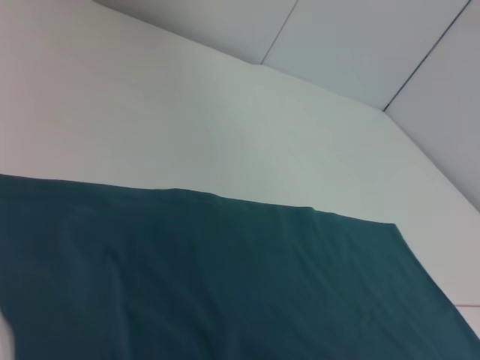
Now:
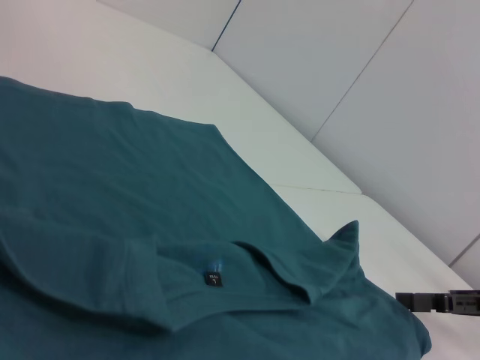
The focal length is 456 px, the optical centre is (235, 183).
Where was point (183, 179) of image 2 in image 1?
[368, 310]
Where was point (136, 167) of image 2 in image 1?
[321, 297]
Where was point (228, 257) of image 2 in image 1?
out of view
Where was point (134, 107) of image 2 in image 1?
[315, 209]
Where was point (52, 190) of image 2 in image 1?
[248, 342]
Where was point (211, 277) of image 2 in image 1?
out of view
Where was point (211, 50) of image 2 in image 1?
[383, 110]
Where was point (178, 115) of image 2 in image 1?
[356, 211]
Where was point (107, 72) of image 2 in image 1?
[289, 162]
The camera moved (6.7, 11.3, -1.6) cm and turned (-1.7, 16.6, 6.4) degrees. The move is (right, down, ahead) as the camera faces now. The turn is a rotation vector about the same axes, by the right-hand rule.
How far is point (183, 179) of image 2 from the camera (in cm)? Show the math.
Match in image 1: (368, 310)
Lens distortion: small
Corrected for the turn = (368, 310) rotated by (1.7, -16.6, -6.4) degrees = (244, 283)
Disparity in y = 283 - 179 = 104 px
Pixels from centre = 283 - 183 = 100 px
Depth = (focal length · move down - pixels from centre · move ahead) / disparity = (456 · 11.3 - 100 · (-1.6)) / 104 = (5152.8 - (-160)) / 104 = 5312.8 / 104 = 51.1 cm
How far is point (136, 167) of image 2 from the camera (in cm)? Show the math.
Match in image 1: (321, 297)
Lens distortion: small
Corrected for the turn = (321, 297) rotated by (1.7, -16.6, -6.4) degrees = (199, 278)
Disparity in y = 278 - 167 = 111 px
Pixels from centre = 278 - 183 = 95 px
Depth = (focal length · move down - pixels from centre · move ahead) / disparity = (456 · 11.3 - 95 · (-1.6)) / 111 = (5152.8 - (-152)) / 111 = 5304.8 / 111 = 47.8 cm
